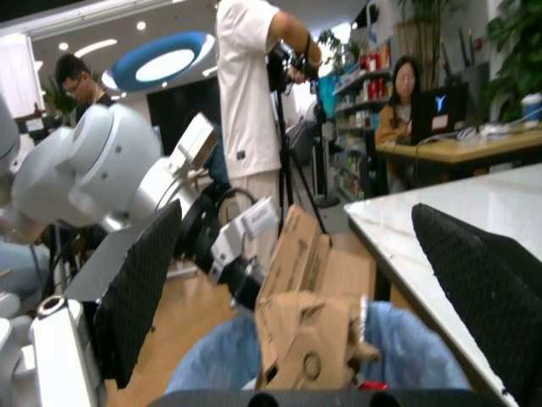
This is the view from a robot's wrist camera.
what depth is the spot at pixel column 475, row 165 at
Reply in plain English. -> 1.31m.
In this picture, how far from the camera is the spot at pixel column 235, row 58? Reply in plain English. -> About 1.29m.
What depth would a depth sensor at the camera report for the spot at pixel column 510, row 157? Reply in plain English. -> Depth: 1.30m.
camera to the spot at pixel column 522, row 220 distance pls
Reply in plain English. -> 0.52m or so.
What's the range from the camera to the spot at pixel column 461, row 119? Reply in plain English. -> Somewhere near 1.70m.
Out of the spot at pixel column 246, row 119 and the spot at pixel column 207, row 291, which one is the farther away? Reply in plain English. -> The spot at pixel column 207, row 291 is further.
